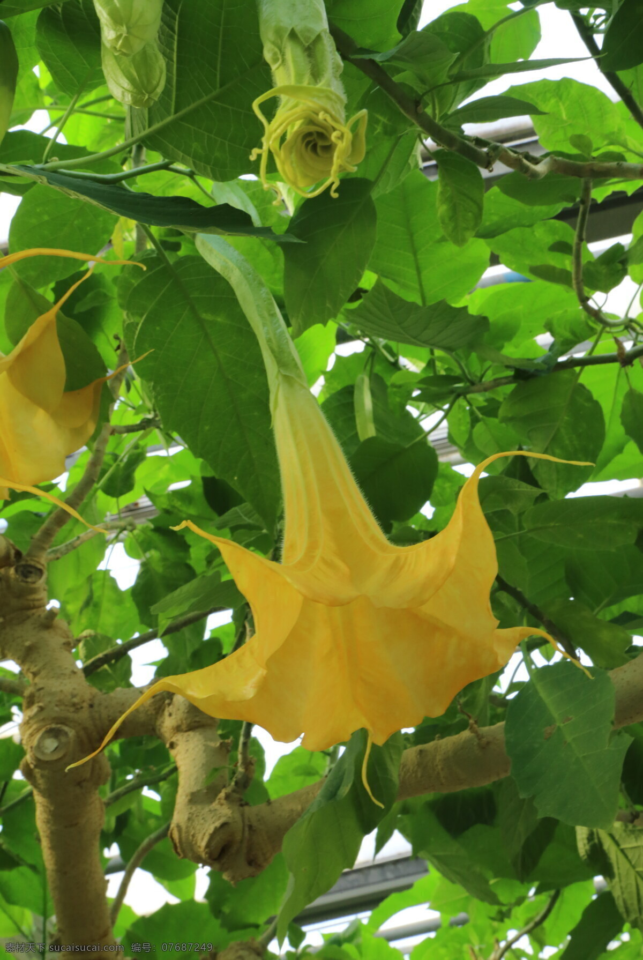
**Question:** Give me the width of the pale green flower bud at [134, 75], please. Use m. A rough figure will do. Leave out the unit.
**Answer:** 0.03

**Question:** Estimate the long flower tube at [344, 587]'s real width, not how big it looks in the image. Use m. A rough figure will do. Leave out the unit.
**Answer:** 0.23

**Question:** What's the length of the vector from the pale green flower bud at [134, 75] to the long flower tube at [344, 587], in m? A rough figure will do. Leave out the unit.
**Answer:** 0.27

